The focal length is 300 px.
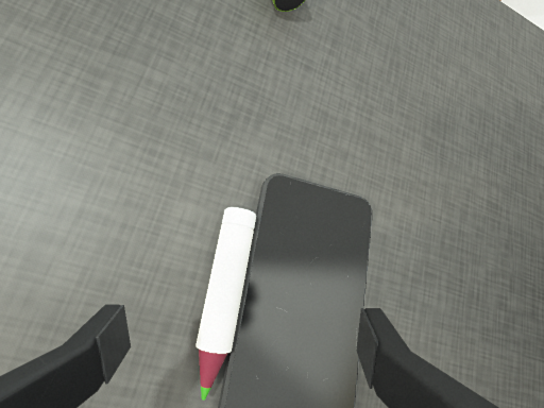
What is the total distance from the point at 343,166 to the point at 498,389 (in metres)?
0.192

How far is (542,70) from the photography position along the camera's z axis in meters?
0.302

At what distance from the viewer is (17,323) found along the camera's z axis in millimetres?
133

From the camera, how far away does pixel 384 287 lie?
196 mm

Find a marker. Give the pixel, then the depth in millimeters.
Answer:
(224, 293), 147 millimeters

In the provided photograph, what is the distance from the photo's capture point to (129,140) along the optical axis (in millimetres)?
163

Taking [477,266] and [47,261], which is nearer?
[47,261]

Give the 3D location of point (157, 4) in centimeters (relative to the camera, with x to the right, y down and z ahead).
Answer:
(-7.1, -12.4, 18.4)

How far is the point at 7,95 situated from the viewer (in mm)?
149

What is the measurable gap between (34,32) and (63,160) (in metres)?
0.073

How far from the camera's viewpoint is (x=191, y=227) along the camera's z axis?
165 millimetres

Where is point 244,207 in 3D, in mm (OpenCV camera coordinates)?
(-16, 2, 177)

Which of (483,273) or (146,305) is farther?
(483,273)

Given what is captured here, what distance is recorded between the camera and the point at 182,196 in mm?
167

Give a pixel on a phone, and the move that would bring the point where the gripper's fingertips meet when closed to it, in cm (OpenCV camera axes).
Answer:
(301, 300), offset (2.6, 1.4, 7.2)

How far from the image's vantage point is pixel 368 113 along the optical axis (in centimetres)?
22.0

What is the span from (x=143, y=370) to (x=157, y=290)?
3.8 cm

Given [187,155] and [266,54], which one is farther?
[266,54]

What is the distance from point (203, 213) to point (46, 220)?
0.075m
